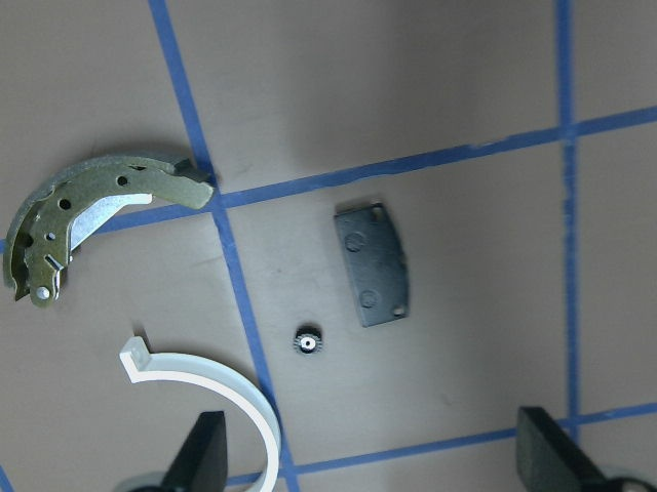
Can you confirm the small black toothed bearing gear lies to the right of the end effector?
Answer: No.
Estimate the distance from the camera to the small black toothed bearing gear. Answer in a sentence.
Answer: The small black toothed bearing gear is at a depth of 0.359 metres.
